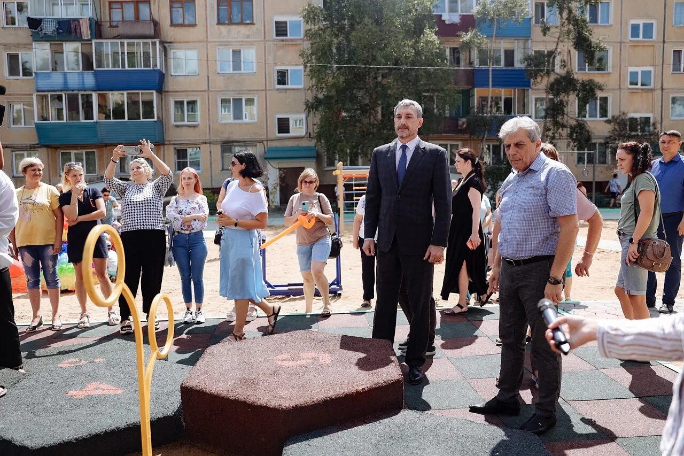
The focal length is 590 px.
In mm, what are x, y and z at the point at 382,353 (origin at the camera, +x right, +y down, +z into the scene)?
(291, 900, 4230)

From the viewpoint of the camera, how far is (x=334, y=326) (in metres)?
6.32

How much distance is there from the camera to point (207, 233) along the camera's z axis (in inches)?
733

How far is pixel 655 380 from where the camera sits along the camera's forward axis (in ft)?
14.4

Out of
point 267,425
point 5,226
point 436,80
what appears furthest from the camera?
point 436,80

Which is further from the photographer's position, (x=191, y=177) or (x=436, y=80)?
(x=436, y=80)

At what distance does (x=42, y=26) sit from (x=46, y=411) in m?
32.3

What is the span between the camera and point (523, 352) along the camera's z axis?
12.7 ft

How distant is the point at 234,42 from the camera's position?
1273 inches

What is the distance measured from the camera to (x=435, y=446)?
10.1ft

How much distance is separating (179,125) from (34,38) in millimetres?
8561

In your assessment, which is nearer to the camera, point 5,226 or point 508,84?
point 5,226

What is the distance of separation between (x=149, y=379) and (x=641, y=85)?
37.4m

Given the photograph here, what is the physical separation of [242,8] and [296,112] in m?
6.38

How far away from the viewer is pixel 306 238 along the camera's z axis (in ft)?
23.1

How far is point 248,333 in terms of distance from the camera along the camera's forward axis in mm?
6117

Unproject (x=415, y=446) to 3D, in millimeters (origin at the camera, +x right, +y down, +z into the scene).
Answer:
(388, 1150, 3100)

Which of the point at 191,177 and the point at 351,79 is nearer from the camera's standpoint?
the point at 191,177

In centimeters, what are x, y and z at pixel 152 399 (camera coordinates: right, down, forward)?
(-123, 111, 381)

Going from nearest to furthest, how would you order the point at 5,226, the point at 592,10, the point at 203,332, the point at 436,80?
1. the point at 5,226
2. the point at 203,332
3. the point at 436,80
4. the point at 592,10

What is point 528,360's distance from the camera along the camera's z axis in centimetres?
503

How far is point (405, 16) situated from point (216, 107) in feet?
37.3

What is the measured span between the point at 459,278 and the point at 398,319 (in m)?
0.87
